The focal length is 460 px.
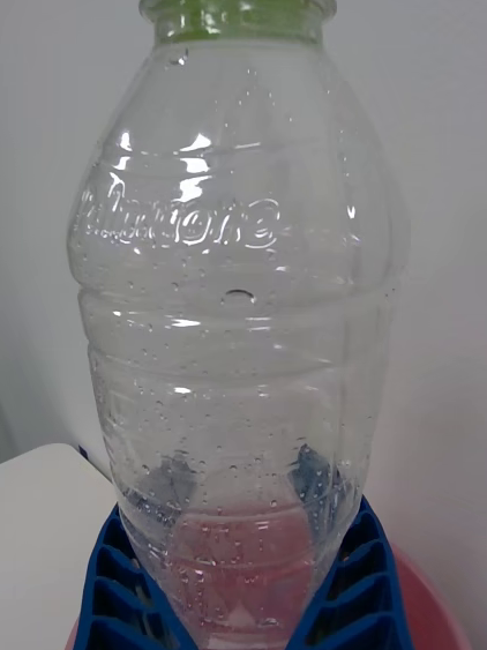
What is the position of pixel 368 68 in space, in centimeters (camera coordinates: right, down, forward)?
(6.4, -13.0, 23.4)

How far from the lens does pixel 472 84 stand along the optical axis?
20.3 cm

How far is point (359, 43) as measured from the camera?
0.234 meters

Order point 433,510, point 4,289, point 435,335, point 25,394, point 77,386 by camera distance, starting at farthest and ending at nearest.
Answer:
point 25,394 > point 4,289 > point 77,386 > point 433,510 > point 435,335

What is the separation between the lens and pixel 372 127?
9.46 inches

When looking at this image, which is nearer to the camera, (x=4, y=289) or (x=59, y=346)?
(x=59, y=346)

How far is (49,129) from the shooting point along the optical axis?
50.7 centimetres

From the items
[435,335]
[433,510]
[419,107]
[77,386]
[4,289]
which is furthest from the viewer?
[4,289]

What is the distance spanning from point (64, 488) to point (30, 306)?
0.937 feet

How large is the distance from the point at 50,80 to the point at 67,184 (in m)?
0.103

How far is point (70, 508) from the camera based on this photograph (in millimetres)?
565

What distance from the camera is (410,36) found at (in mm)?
216

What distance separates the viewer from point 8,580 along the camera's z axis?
0.464m

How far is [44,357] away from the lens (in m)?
0.717

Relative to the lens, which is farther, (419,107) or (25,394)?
(25,394)

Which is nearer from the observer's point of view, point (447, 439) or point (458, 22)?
point (458, 22)

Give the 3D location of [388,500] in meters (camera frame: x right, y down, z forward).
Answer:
(0.096, 0.117, 0.297)

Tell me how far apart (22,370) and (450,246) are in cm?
80.2

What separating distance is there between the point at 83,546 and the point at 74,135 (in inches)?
17.70

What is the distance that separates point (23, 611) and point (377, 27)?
0.552 m

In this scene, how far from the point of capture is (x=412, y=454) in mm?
275

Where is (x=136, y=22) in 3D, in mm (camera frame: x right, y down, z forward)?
(-82, -233, 354)

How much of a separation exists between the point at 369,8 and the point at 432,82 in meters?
0.051
